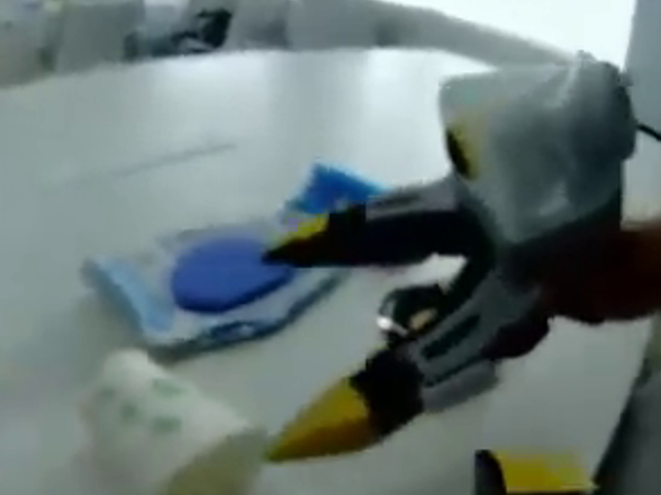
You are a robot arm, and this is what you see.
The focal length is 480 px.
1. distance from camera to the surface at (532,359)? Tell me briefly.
Looks like 36.8 centimeters.
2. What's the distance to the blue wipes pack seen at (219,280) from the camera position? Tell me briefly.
It's 36.7 centimeters away.
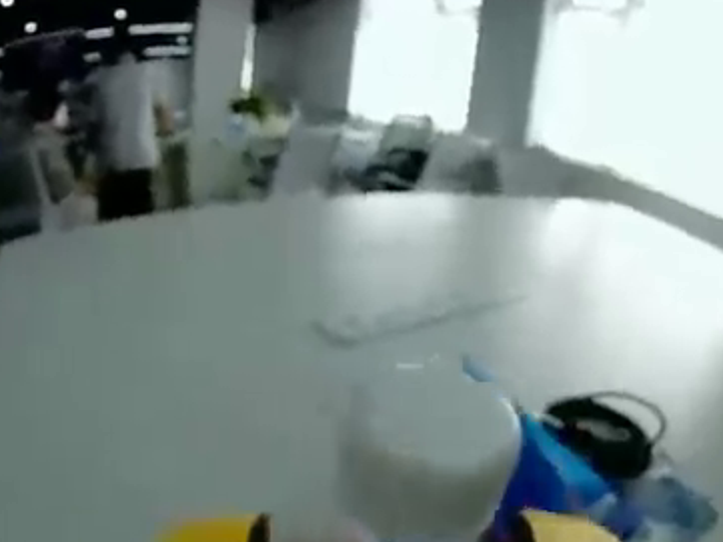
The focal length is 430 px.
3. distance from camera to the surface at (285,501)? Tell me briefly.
Looks like 23.0 centimeters.
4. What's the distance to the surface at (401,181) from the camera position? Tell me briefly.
It's 246.9 centimeters away.
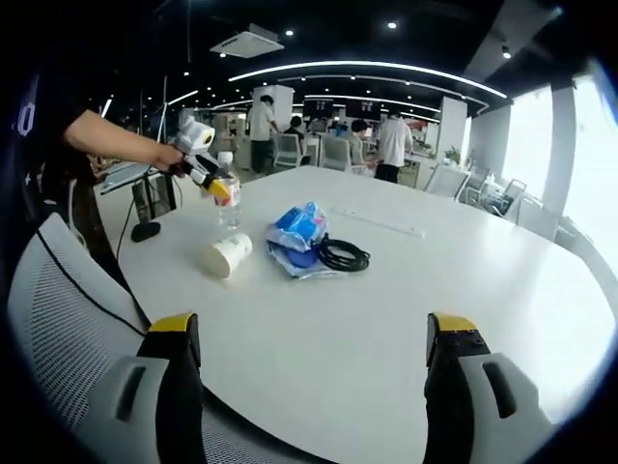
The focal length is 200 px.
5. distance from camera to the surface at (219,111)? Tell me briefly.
Looks like 455.1 centimeters.
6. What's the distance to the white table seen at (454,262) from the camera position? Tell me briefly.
It's 42.7 centimeters away.
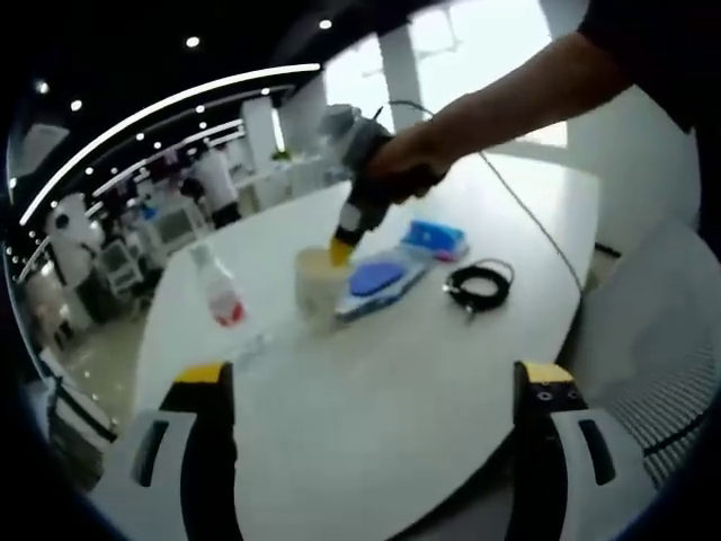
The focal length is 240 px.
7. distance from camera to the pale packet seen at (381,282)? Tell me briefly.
Looks like 39.8 centimeters.
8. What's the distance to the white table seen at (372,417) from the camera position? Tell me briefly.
It's 21.2 centimeters away.
